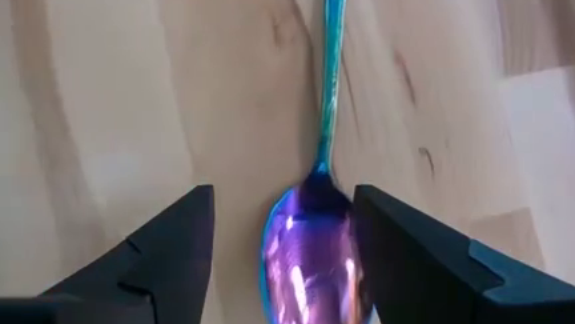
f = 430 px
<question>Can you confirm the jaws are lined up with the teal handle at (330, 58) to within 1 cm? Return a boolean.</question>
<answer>False</answer>
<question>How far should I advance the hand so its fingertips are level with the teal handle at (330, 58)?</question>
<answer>8.1 cm.</answer>
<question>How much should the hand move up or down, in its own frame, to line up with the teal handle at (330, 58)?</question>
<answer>2.4 cm up.</answer>
